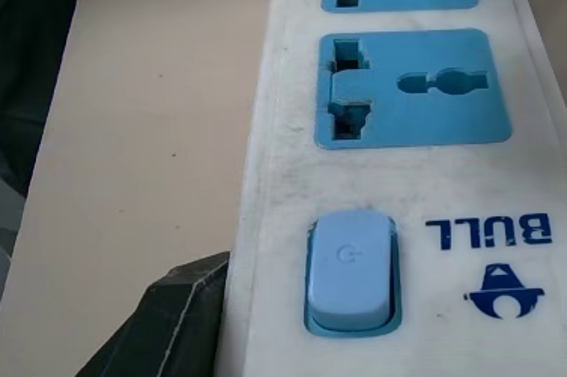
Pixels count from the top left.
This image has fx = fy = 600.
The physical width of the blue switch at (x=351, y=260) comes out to 1.1 centimeters.
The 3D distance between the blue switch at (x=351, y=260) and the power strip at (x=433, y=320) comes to 1.3 centimeters.
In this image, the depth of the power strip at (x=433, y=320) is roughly 7.5 centimeters.
